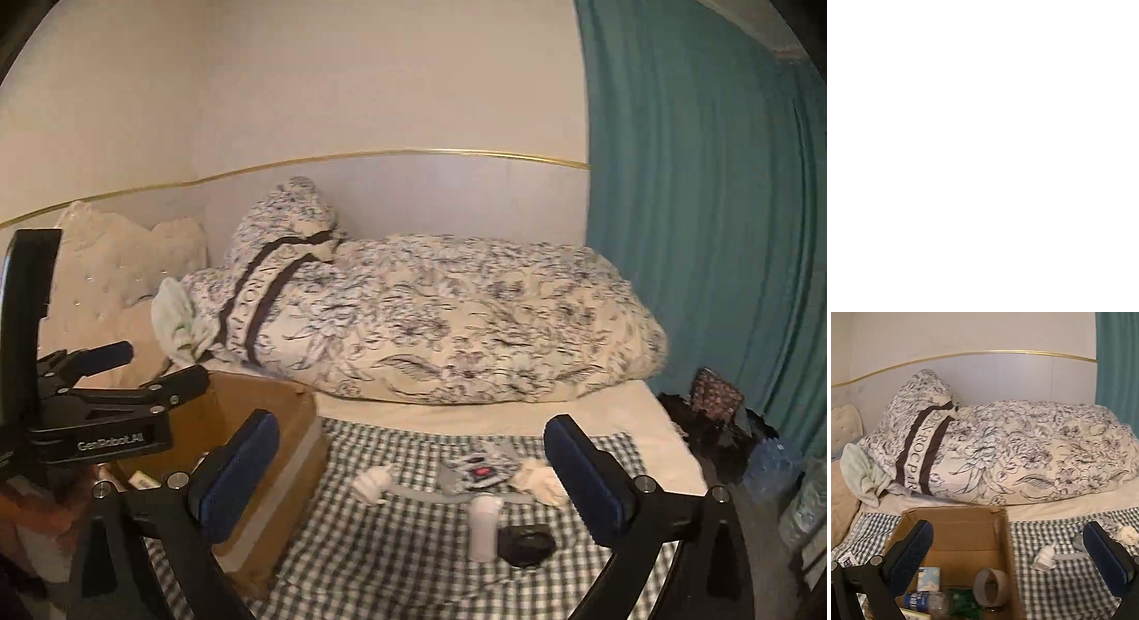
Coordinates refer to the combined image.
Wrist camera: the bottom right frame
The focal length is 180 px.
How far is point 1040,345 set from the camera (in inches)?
38.90

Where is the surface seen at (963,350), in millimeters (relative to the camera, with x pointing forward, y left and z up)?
(1075, 172, 795)

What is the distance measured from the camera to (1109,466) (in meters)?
0.57

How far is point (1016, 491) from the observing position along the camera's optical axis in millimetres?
557

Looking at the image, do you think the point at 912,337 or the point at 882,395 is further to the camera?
the point at 882,395

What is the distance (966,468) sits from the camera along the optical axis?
55.5cm

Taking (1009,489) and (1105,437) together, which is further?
(1105,437)

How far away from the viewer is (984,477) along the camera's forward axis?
1.824ft

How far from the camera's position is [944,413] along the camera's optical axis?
70.8 cm

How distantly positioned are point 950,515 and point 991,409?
57.3 cm

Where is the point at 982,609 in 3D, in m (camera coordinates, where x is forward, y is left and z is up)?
(0.282, 0.016, -0.286)

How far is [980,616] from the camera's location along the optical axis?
0.876 feet

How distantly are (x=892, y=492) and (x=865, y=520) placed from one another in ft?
0.58

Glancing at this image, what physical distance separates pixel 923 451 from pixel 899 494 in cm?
25.8

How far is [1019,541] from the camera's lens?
1.454ft

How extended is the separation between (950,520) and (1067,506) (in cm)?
39.9

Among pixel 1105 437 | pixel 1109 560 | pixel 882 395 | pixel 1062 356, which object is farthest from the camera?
pixel 882 395
